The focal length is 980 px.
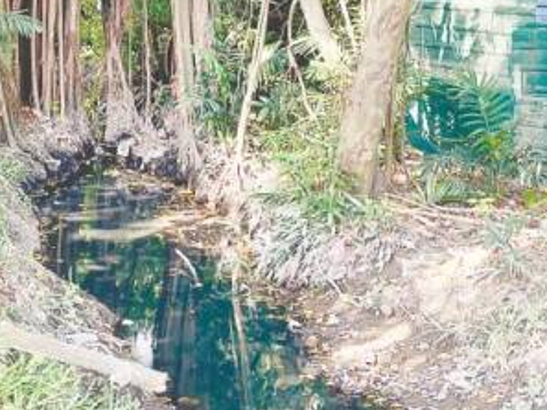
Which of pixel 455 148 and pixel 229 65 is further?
pixel 229 65

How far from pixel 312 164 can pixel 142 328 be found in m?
1.45

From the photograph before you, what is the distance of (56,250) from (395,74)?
246 centimetres

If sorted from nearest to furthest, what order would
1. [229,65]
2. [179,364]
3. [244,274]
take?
[179,364]
[244,274]
[229,65]

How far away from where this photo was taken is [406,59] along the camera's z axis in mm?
5811

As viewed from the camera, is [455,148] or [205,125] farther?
[205,125]

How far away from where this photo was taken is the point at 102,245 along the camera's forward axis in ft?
21.7

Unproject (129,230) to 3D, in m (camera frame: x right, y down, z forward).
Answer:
(-1.02, 0.19, 6.98)

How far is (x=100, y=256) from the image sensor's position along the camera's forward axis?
6.39m

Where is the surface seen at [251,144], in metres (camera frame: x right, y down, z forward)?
(-0.17, -0.46, 7.41)

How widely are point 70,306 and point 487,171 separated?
2.70 metres

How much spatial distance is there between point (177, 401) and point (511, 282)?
1613 millimetres

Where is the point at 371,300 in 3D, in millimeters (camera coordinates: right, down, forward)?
(492, 493, 5241)

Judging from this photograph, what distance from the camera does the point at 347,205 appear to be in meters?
5.58

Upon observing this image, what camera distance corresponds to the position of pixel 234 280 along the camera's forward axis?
5.99 m

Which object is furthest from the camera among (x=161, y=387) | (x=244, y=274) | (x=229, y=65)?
(x=229, y=65)

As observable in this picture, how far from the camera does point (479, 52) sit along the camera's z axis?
22.2 feet

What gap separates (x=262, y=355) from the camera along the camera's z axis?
503 cm

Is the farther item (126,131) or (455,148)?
(126,131)

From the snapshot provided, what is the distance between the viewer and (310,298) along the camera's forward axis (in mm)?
5558

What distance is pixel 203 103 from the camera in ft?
25.3

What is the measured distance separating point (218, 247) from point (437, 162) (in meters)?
1.52

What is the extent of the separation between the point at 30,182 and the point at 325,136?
251 cm
